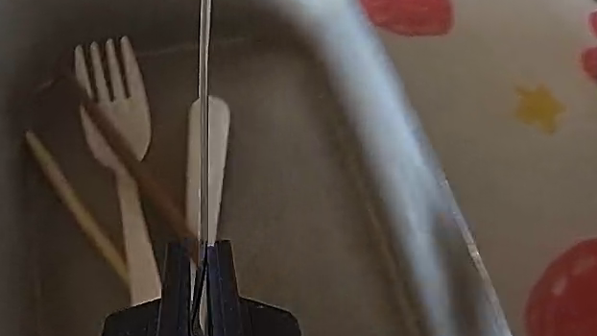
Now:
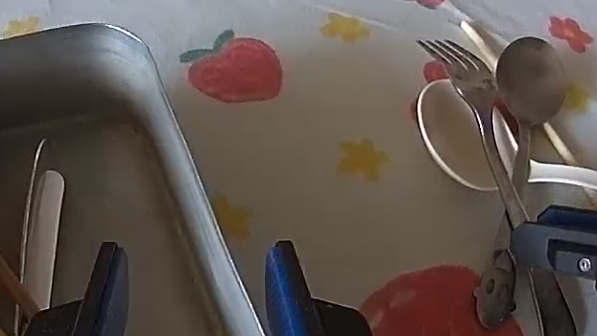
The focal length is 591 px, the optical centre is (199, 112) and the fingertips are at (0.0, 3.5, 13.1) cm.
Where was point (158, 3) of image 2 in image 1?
out of view
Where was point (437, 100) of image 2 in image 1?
out of view
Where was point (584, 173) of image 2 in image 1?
out of view
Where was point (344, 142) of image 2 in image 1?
[519, 87]
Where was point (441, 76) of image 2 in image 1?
out of view
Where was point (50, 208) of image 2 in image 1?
[214, 139]
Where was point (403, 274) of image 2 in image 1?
[584, 239]
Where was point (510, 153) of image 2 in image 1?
out of view
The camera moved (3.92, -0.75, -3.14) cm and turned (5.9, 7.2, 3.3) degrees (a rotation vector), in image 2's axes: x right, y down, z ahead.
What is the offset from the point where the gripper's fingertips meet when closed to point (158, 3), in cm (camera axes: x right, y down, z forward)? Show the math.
Match in image 1: out of view, so can't triangulate
Depth ~ 33.9 cm
Right of the camera ~ -2.3 cm
Down from the camera ~ -6.4 cm
From the fingertips = (right, down, depth) - fingertips = (-2.3, -6.4, 33.9) - (0.0, 3.5, 13.1) = (-2.3, -9.9, 20.8) cm
If I closed now, would that point be between the fingertips? no
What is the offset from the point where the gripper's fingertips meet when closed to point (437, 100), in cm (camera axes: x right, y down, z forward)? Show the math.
Match in image 1: out of view, so can't triangulate
Depth ~ 26.0 cm
Right of the camera ~ 11.1 cm
Down from the camera ~ -0.6 cm
From the fingertips = (right, down, depth) - fingertips = (11.1, -0.6, 26.0) - (0.0, 3.5, 13.1) = (11.1, -4.1, 12.9) cm
If I closed now, would that point be between the fingertips? no
